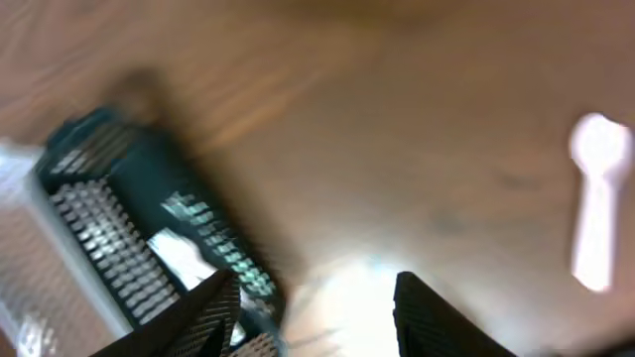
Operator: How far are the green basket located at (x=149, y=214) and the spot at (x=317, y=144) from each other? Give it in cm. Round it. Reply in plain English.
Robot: Close to 22 centimeters.
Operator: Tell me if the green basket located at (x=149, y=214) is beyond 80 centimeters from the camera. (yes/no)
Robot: No
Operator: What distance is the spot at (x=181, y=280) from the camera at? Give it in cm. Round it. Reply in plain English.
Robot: 38 centimeters or so.
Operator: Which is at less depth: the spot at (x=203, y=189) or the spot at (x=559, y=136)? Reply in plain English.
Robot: It's the spot at (x=559, y=136).
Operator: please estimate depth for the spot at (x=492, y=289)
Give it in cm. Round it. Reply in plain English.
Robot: 33 centimeters, roughly.
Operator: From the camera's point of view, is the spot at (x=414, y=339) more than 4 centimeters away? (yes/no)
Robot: Yes
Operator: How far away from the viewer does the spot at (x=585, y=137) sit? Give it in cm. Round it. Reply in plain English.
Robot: Estimated at 30 centimeters.
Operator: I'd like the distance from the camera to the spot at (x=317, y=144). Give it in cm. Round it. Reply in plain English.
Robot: Around 35 centimeters.
